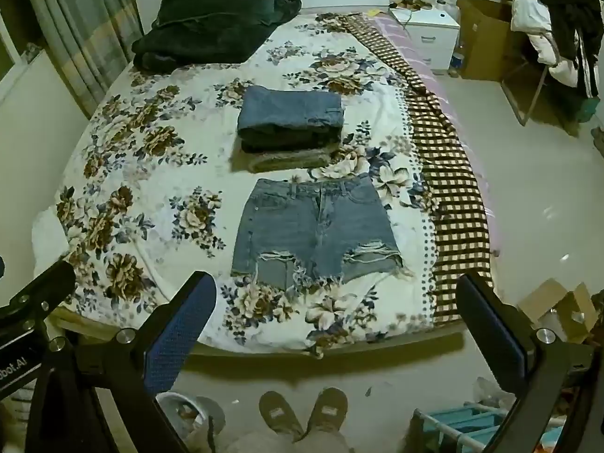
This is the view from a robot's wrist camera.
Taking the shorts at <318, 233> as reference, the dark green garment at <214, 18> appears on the left side in the photo.
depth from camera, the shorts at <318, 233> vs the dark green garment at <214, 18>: closer
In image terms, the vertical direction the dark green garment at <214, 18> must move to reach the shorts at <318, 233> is down.
